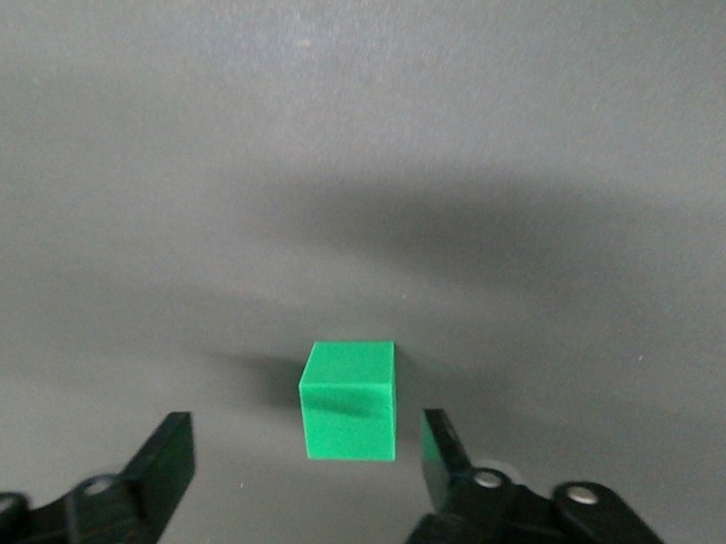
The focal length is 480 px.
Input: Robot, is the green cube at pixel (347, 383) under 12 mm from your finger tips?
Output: No.
